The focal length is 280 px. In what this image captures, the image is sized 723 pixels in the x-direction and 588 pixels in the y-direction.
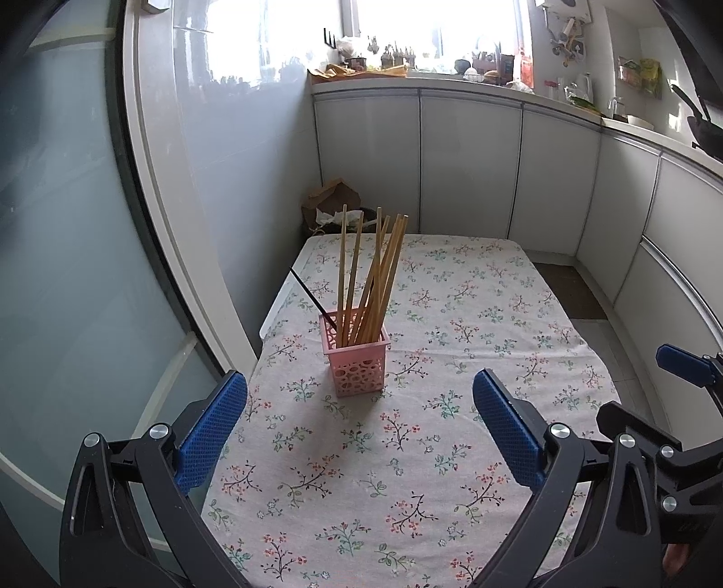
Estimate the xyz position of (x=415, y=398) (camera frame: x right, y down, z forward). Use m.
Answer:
(0.074, 0.140, 0.365)

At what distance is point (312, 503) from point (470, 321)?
0.386 meters

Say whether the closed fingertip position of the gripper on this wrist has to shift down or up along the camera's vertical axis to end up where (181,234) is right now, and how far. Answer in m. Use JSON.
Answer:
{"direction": "up", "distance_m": 0.102}

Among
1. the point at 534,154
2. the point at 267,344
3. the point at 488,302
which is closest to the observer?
the point at 267,344

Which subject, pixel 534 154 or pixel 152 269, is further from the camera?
pixel 534 154

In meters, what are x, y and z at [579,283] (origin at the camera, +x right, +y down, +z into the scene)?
(1.023, -0.063, 1.017)

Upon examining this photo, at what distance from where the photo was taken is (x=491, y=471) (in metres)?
0.263

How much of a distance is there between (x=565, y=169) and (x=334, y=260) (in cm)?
102.0

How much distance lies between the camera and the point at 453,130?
2.817ft

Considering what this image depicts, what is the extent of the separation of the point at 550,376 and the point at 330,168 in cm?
102.1

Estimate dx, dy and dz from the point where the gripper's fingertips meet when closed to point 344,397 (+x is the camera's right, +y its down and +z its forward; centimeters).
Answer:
(-2.4, 10.5, 24.1)

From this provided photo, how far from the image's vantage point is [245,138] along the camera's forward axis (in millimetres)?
526

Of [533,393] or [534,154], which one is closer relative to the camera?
[533,393]

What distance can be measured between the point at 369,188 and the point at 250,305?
0.686 metres

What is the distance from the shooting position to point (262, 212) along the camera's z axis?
0.662 metres

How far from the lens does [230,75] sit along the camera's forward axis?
1.322 ft

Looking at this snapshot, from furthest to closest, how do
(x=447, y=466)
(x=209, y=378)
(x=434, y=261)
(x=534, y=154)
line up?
(x=534, y=154) > (x=434, y=261) > (x=209, y=378) > (x=447, y=466)

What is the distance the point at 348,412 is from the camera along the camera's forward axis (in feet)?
1.154

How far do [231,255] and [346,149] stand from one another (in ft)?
2.223

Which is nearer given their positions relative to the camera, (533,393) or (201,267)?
(201,267)

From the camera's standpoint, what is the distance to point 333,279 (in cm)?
58.7

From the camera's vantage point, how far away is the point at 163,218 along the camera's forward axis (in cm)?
22.2

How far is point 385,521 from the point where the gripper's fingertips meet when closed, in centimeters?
23.3

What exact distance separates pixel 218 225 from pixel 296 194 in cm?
41.3

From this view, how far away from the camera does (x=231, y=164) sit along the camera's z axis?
0.498 meters

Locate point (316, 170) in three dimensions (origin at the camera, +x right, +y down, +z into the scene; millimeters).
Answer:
(-176, -492, 1001)

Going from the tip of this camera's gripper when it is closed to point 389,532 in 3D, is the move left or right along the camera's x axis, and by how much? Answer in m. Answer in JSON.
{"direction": "right", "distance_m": 0.030}
